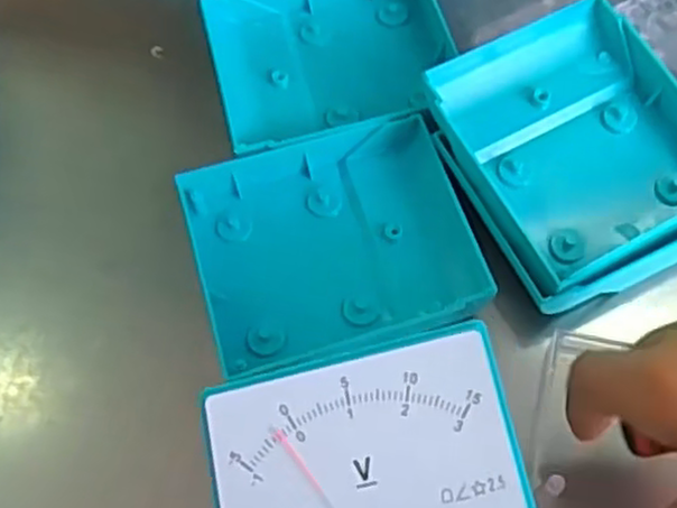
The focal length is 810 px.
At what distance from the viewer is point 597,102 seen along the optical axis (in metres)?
0.37

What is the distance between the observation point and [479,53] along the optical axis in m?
0.37

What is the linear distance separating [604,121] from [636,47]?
37 millimetres

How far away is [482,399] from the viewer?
0.25 meters

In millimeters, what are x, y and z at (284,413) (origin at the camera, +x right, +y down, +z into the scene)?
(-16, 51, 262)

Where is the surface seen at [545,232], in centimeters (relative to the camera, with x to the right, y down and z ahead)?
(9.0, -0.9, 34.1)

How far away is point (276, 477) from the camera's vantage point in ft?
0.84

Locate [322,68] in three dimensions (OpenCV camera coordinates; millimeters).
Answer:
(-6, -94, 419)

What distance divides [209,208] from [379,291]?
87 mm

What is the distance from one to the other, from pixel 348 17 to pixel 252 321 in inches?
7.05

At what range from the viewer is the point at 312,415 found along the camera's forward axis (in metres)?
0.26

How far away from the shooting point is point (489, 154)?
36.1cm

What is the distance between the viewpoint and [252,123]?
0.39 meters

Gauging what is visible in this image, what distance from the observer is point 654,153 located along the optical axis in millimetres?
360

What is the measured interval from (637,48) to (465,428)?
213mm

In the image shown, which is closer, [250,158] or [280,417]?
[280,417]

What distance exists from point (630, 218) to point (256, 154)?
0.17m

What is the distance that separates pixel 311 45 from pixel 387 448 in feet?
0.80

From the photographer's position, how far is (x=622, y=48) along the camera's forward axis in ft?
1.22
